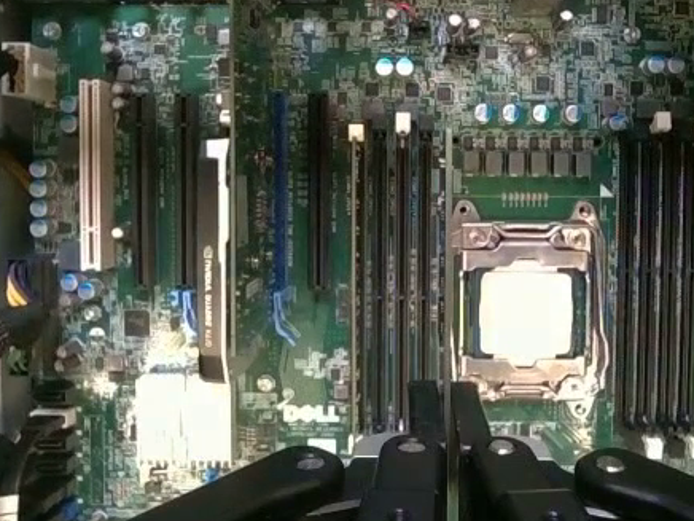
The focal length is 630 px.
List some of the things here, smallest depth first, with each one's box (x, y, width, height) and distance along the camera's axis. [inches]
1. multicolored cable bundle: [6, 260, 29, 48], 10.2 in
2. black cable: [0, 416, 64, 80], 10.9 in

